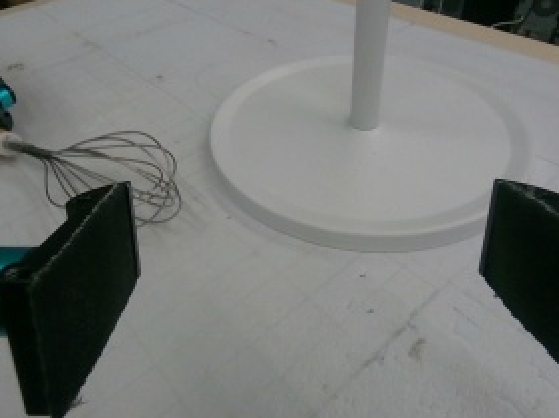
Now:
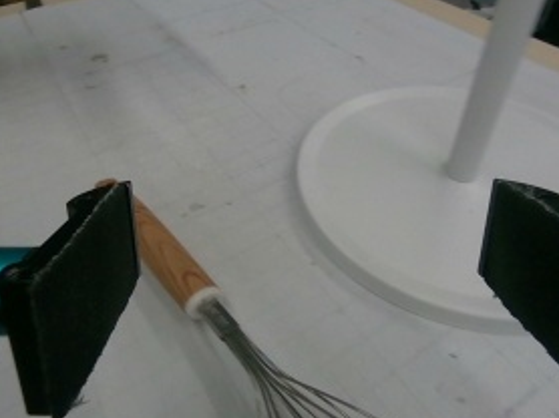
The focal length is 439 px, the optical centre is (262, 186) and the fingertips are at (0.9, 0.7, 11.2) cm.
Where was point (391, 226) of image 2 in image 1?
[300, 174]
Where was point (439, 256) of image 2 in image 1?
[346, 193]
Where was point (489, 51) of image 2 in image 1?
[362, 11]
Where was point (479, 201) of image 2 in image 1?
[383, 145]
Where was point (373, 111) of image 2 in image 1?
[282, 81]
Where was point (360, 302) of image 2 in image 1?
[275, 244]
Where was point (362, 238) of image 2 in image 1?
[273, 187]
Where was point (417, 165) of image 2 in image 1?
[323, 122]
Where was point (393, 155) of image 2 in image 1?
[301, 116]
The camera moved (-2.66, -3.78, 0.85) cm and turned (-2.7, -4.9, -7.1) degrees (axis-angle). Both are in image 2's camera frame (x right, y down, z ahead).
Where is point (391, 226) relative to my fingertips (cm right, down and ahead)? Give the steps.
Same point in image 1: (300, 174)
Lens distortion: small
Without the rotation = (300, 174) rotated by (2.7, 4.9, 7.1) degrees = (341, 160)
Shift in y = 160 - 226 = -66 px
Pixels from centre = 160 - 186 = -26 px
Depth = (focal length * move down - pixels from centre * move ahead) / shift = (439 * (-3.78) - (-26) * 0.85) / (-66) = (-1659.42 - (-22.1)) / (-66) = -1637.32 / (-66) = 24.8 cm
Right of the camera = (x - centre x) * depth / focal length = (391 - 262) * 24.8 / 439 = 7.3 cm
Down from the camera = (y - centre y) * depth / focal length = (226 - 186) * 24.8 / 439 = 2.3 cm
From the fingertips = (right, down, depth) - fingertips = (7.3, 2.3, 24.8) - (0.9, 0.7, 11.2) = (6.4, 1.6, 13.6) cm
Between the fingers? no
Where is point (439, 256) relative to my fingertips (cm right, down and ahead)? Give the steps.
Same point in image 1: (346, 193)
Lens distortion: small
Without the rotation = (346, 193) rotated by (2.7, 4.9, 7.1) degrees = (385, 185)
Shift in y = 185 - 256 = -71 px
Pixels from centre = 185 - 186 = -1 px
Depth = (focal length * move down - pixels from centre * move ahead) / shift = (439 * (-3.78) - (-1) * 0.85) / (-71) = (-1659.42 - (-0.85)) / (-71) = -1658.57 / (-71) = 23.4 cm
Right of the camera = (x - centre x) * depth / focal length = (439 - 262) * 23.4 / 439 = 9.4 cm
Down from the camera = (y - centre y) * depth / focal length = (256 - 186) * 23.4 / 439 = 3.7 cm
From the fingertips = (right, down, depth) - fingertips = (9.4, 3.7, 23.4) - (0.9, 0.7, 11.2) = (8.5, 3.0, 12.2) cm
Between the fingers? no
